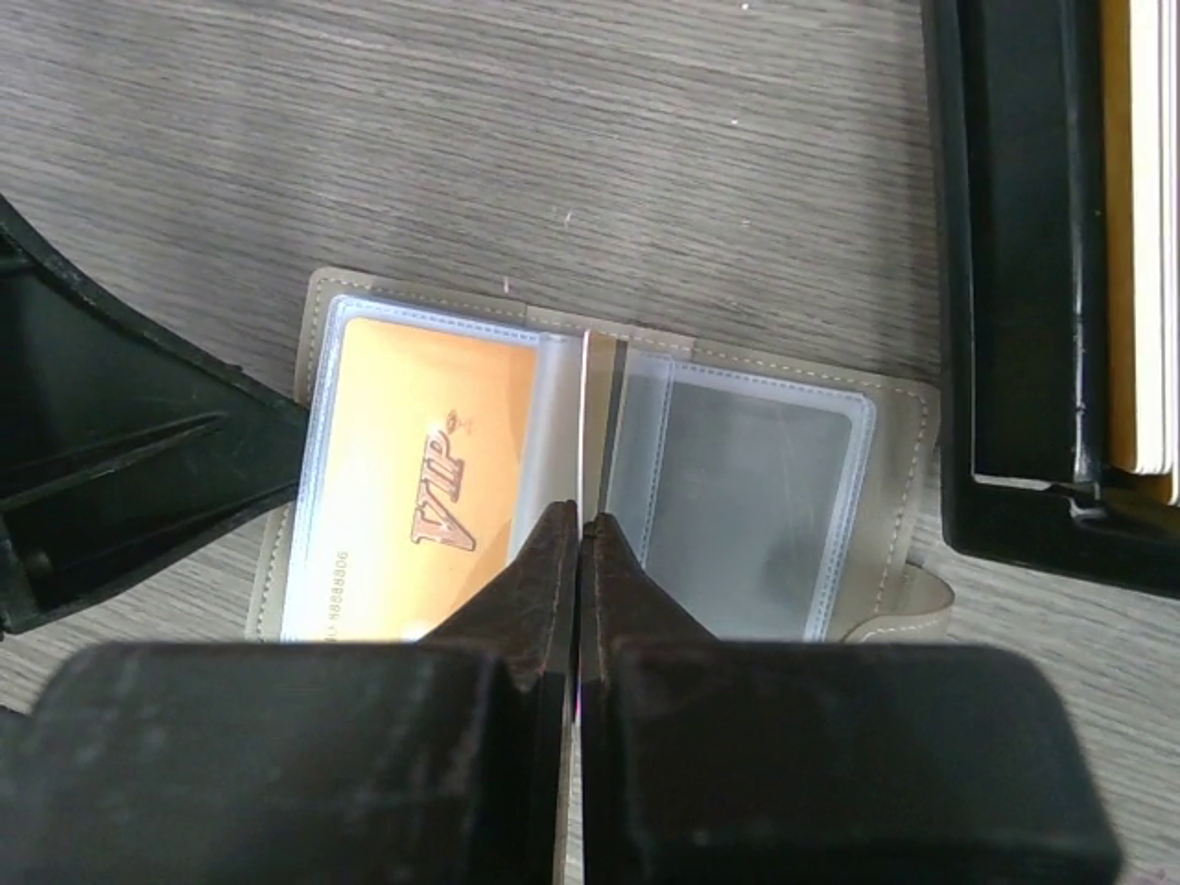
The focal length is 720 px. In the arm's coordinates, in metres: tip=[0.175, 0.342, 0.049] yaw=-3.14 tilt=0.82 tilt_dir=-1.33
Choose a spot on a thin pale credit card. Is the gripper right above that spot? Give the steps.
Thin pale credit card: pixel (585, 395)
Where the gripper would land: (610, 505)
Offset right in the image: about -0.005 m
Offset up in the image: about 0.027 m
Image right, in the arm's axes = (cos(yaw), sin(yaw)) = (cos(-3.14), sin(-3.14)) = (-1.000, -0.002)
Image up, in the arm's axes = (-sin(yaw), cos(yaw)) = (0.002, -1.000)
Move = offset right * image right + offset up * image up = -0.005 * (-1.000, -0.002) + 0.027 * (0.002, -1.000) = (0.005, -0.027) m
Goal = tip + move = (0.175, 0.342) + (0.005, -0.027) = (0.180, 0.315) m
Distance to move = sqrt(0.005^2 + (-0.027)^2) = 0.027 m
Lined up (within 0.02 m)? 0.027 >= 0.02, so no
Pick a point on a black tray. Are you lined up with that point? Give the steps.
Black tray: pixel (1024, 277)
Where the gripper would land: (610, 505)
Offset right in the image: about 0.080 m
Offset up in the image: about 0.049 m
Image right, in the arm's axes = (cos(yaw), sin(yaw)) = (cos(-3.14), sin(-3.14)) = (-1.000, -0.002)
Image up, in the arm's axes = (-sin(yaw), cos(yaw)) = (0.002, -1.000)
Move = offset right * image right + offset up * image up = 0.080 * (-1.000, -0.002) + 0.049 * (0.002, -1.000) = (-0.080, -0.049) m
Goal = tip + move = (0.175, 0.342) + (-0.080, -0.049) = (0.095, 0.293) m
Distance to move = sqrt((-0.080)^2 + (-0.049)^2) = 0.094 m
Lined up (within 0.02 m)? 0.094 >= 0.02, so no
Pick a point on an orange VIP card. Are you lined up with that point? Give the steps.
Orange VIP card: pixel (434, 483)
Where the gripper would land: (610, 505)
Offset right in the image: about -0.040 m
Offset up in the image: about 0.006 m
Image right, in the arm's axes = (cos(yaw), sin(yaw)) = (cos(-3.14), sin(-3.14)) = (-1.000, -0.002)
Image up, in the arm's axes = (-sin(yaw), cos(yaw)) = (0.002, -1.000)
Move = offset right * image right + offset up * image up = -0.040 * (-1.000, -0.002) + 0.006 * (0.002, -1.000) = (0.040, -0.006) m
Goal = tip + move = (0.175, 0.342) + (0.040, -0.006) = (0.215, 0.336) m
Distance to move = sqrt(0.040^2 + (-0.006)^2) = 0.040 m
Lined up (within 0.02 m)? 0.040 >= 0.02, so no
